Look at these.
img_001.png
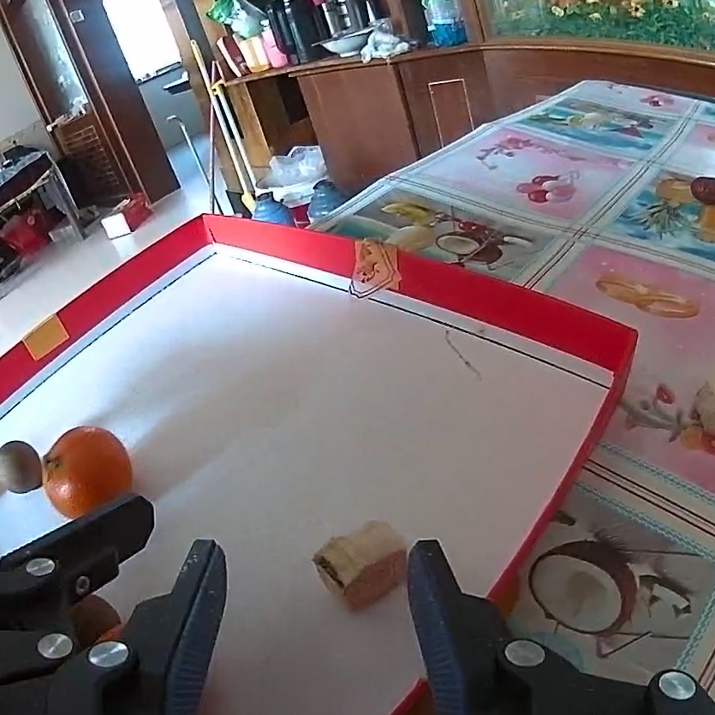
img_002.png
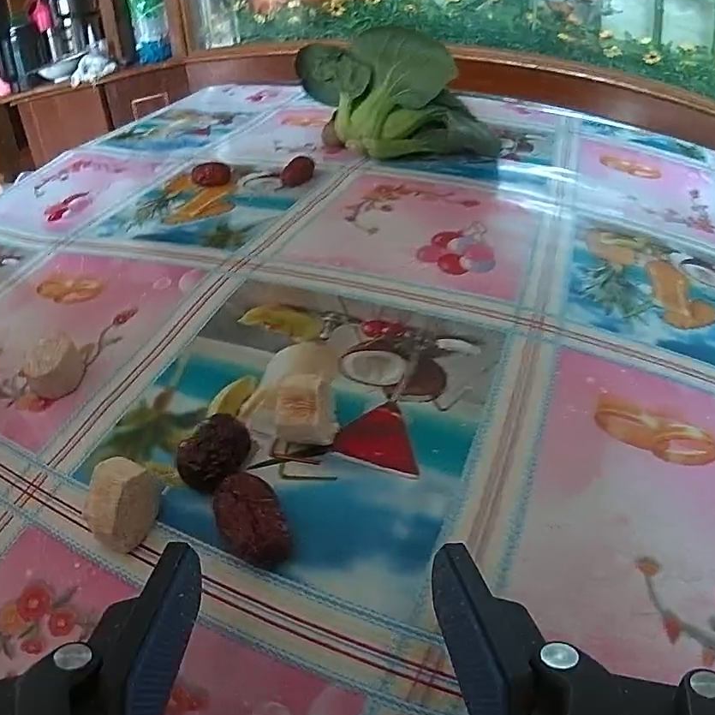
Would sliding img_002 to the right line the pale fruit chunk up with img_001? yes
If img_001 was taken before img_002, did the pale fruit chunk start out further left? no
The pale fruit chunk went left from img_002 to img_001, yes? no
